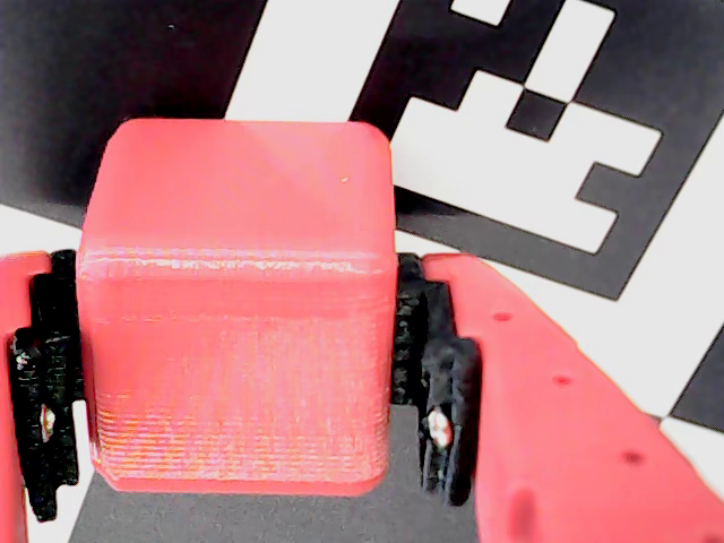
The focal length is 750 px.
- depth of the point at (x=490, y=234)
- ~9.3 cm.
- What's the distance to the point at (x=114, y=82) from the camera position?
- ~8.5 cm.
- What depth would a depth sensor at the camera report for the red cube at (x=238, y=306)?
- ~6.9 cm.
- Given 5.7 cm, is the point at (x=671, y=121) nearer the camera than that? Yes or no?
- No.
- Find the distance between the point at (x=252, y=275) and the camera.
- ~6.8 cm.
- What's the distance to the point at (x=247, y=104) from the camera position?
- ~8.6 cm.
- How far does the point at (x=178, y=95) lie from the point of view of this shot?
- ~8.6 cm.
